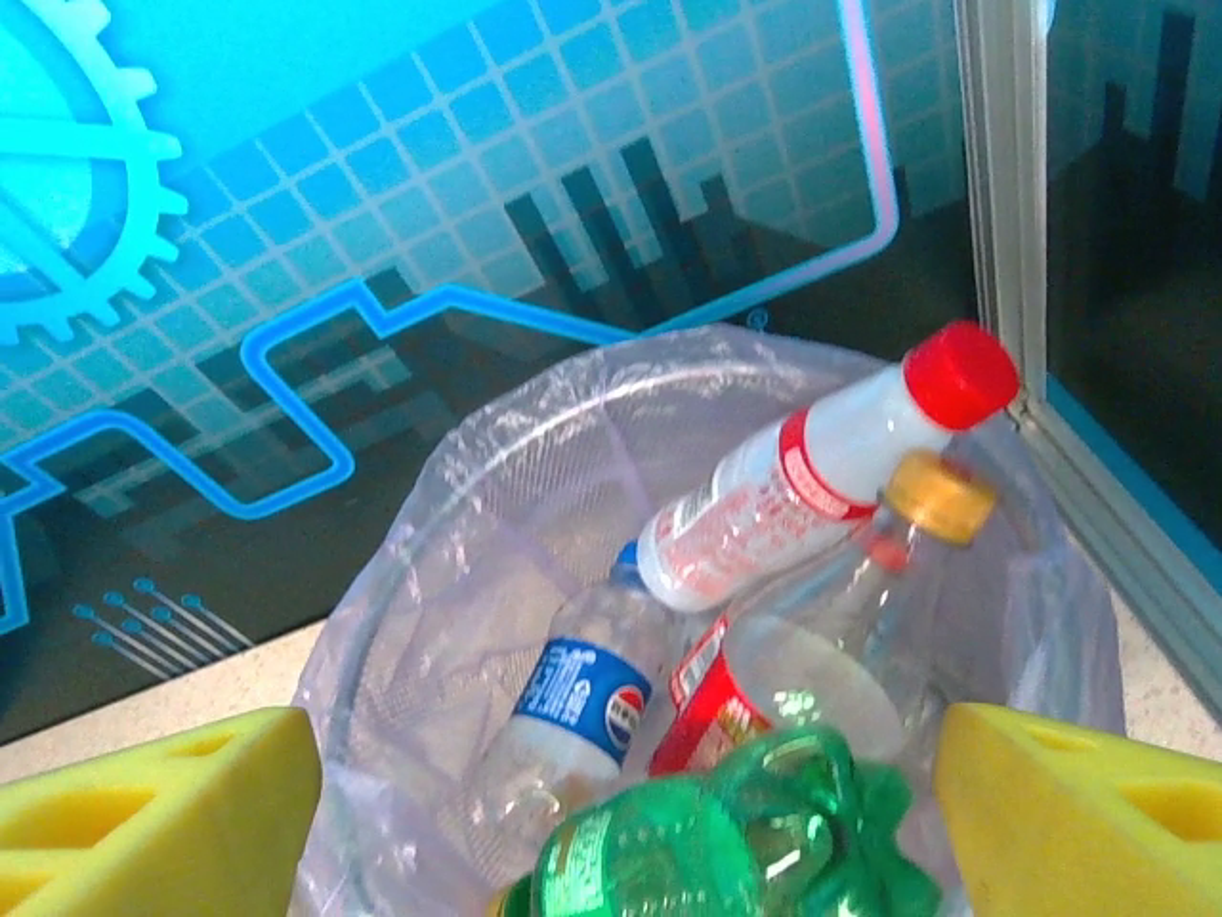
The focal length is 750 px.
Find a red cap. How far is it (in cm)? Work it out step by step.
Pixel: (961, 377)
Endpoints: (919, 404), (1001, 348)
Size in the image = √((1001 − 919)² + (404 − 348)²) = 99 px
True size ≈ 3.0 cm
Distance = focal length × true size / size in the image = 750 × 3.0 / 99 = 22.7 cm
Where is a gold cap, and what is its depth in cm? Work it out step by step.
Pixel: (930, 491)
Endpoints: (896, 470), (982, 523)
Size in the image = √((982 − 896)² + (523 − 470)²) = 101 px
True size ≈ 2.9 cm
Distance = focal length × true size / size in the image = 750 × 2.9 / 101 = 21.5 cm
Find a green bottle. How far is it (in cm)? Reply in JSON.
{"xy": [783, 831], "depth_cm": 18.0}
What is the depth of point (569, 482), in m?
0.37
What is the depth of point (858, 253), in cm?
55.7
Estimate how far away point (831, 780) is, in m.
0.19
